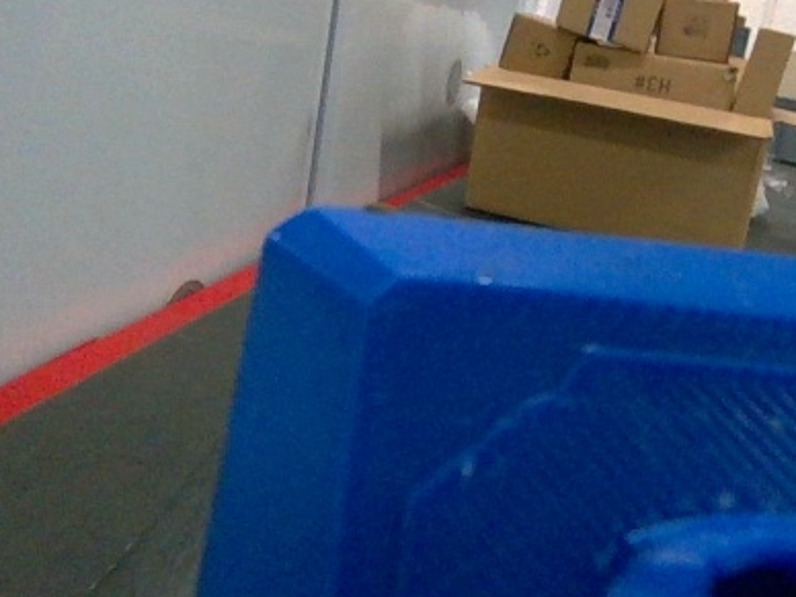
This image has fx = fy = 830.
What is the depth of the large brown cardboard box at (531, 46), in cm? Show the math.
True span ≈ 12.4 cm
Endpoints: (507, 38), (571, 59)
Span in the image = √((571 - 507)² + (59 - 38)²) = 67 px
Depth = focal length · true span / span in the image = 830 · 12.4 / 67 = 153.6 cm
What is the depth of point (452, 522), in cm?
7.0
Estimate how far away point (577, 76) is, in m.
1.445
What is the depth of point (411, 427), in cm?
7.0
